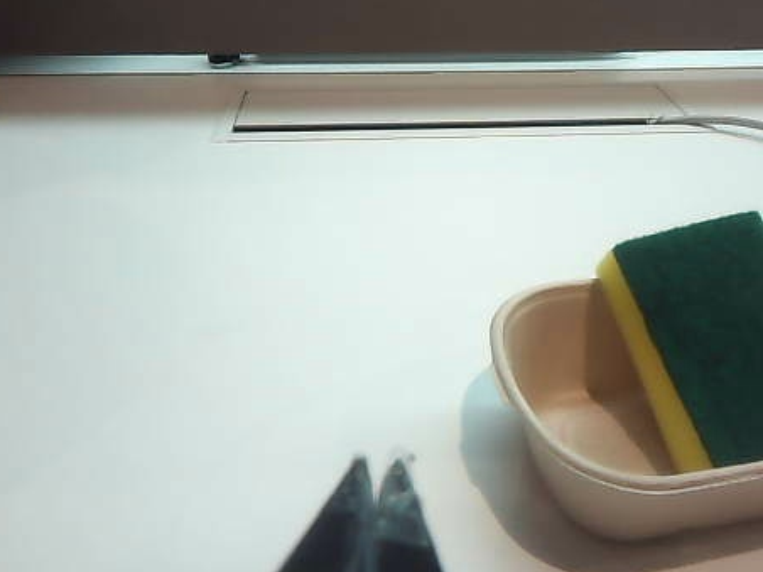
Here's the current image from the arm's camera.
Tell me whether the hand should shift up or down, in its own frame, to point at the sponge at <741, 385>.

For pointing at the sponge at <741, 385>, the required vertical shift in the gripper's own frame is down.

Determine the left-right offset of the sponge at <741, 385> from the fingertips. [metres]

For the sponge at <741, 385>: 0.114 metres to the right.

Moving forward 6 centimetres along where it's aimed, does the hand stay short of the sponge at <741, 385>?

yes

